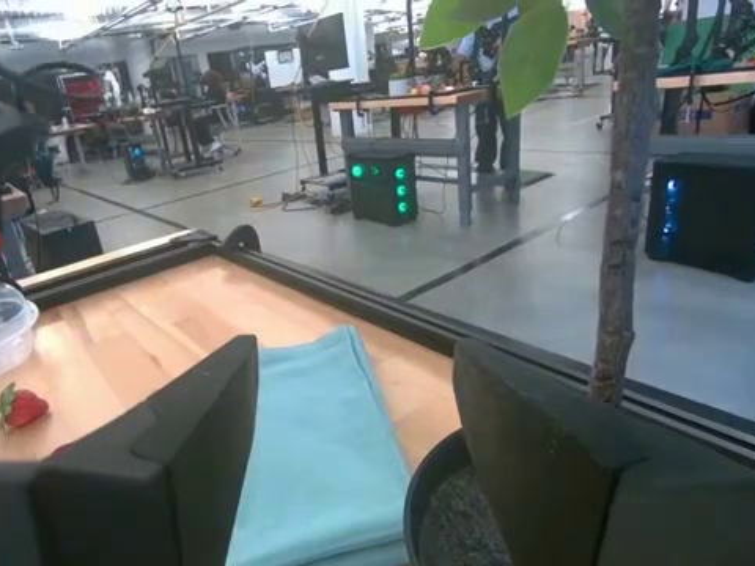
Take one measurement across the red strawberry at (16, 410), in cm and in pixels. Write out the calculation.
Physical size ~ 4.0 cm
Edge pixels: (1, 429), (32, 392)
Size in pixels = sqrt((32 - 1)**2 + (429 - 392)**2) = 48 px
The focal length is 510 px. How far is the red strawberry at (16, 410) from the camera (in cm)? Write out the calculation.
Depth = focal length * physical size / size in pixels = 510 * 4.0 / 48 = 42.5 cm
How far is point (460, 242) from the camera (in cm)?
317.6
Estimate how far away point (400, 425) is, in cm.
38.0
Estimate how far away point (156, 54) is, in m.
4.225
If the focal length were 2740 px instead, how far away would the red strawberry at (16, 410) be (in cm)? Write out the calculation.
Depth = focal length * physical size / size in pixels = 2740 * 4.0 / 48 = 228.3 cm
